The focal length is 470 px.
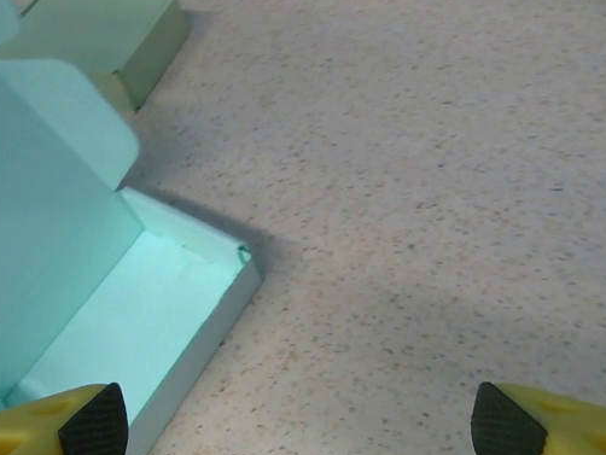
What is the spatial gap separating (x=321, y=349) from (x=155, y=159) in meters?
0.203

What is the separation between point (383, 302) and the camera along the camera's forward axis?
28.0 cm

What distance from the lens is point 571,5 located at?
396mm

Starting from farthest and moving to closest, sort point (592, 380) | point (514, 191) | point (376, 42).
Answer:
point (376, 42) > point (514, 191) > point (592, 380)

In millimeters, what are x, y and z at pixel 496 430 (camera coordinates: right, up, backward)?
(34, -36, -84)

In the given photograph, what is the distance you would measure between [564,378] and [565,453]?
212 millimetres

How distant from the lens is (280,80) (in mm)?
398

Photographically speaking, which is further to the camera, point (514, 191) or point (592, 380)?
point (514, 191)

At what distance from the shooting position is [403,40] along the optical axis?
15.85 inches

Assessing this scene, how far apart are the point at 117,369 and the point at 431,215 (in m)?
0.217

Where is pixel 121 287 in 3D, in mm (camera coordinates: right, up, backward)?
(-120, -40, -309)

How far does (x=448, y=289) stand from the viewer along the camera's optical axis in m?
0.279

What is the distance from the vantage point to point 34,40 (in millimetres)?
413

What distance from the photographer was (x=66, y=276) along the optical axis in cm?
29.1

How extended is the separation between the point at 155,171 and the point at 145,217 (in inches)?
2.32

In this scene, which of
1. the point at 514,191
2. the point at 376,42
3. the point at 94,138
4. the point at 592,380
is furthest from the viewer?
the point at 376,42

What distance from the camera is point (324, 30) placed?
1.395 ft

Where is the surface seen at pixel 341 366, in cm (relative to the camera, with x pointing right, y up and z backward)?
(2.1, -7.8, -26.4)

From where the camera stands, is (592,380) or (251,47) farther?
(251,47)

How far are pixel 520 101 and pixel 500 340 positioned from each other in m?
0.185

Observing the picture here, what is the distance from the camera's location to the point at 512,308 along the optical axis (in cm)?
26.8

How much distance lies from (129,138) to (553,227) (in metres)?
0.262

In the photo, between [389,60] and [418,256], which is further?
[389,60]
